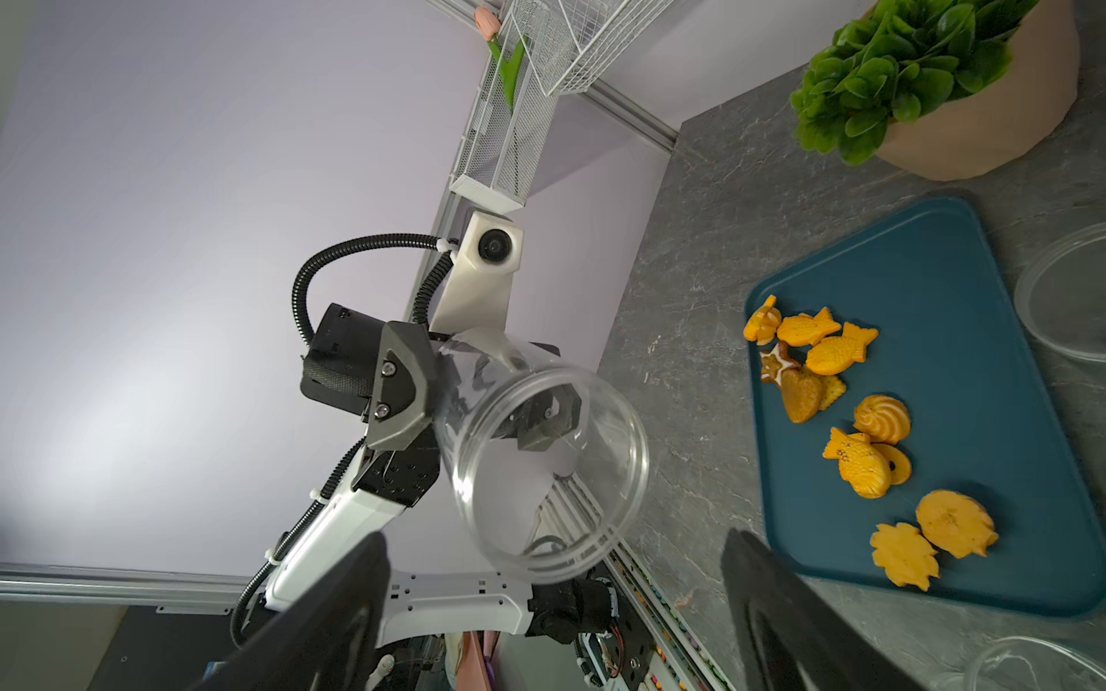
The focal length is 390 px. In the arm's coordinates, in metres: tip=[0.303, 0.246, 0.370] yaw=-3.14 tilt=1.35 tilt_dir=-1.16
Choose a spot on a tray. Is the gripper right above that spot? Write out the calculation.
Tray: pixel (912, 279)
Spot straight below the gripper: (1076, 617)
Error right in the picture ≈ 0.029 m, after correcting for the viewing angle (in raw pixels, the point is left of the landing spot)
Error up in the picture ≈ 0.239 m
Picture right, in the arm's axes = (cos(yaw), sin(yaw)) = (cos(-3.14), sin(-3.14)) = (-1.000, -0.002)
Picture up, in the arm's axes = (-sin(yaw), cos(yaw)) = (0.002, -1.000)
Move = error right * picture right + error up * picture up = 0.029 * (-1.000, -0.002) + 0.239 * (0.002, -1.000) = (-0.029, -0.239) m
Target = tip + move = (0.303, 0.246) + (-0.029, -0.239) = (0.274, 0.007) m
Length of the move = sqrt((-0.029)^2 + (-0.239)^2) = 0.241 m
Lined up (within 0.02 m)? 0.241 >= 0.02, so no
